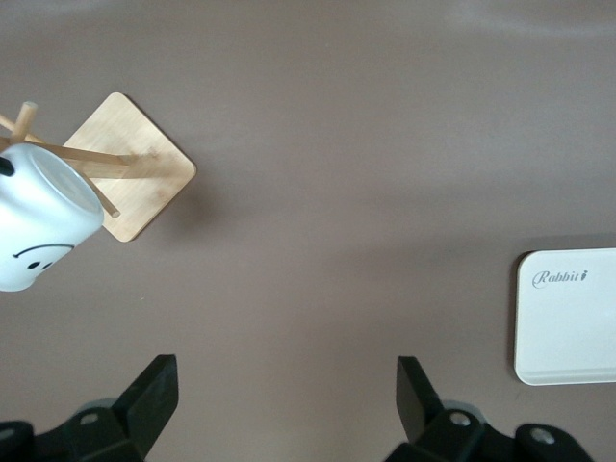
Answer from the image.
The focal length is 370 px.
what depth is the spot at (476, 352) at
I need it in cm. 59.8 centimetres
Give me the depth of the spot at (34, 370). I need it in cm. 58.6 centimetres
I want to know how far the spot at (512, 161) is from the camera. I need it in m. 0.562 metres
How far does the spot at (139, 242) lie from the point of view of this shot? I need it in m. 0.565 metres
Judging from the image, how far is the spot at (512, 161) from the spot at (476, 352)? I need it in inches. 12.1 inches
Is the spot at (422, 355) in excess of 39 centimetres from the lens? Yes
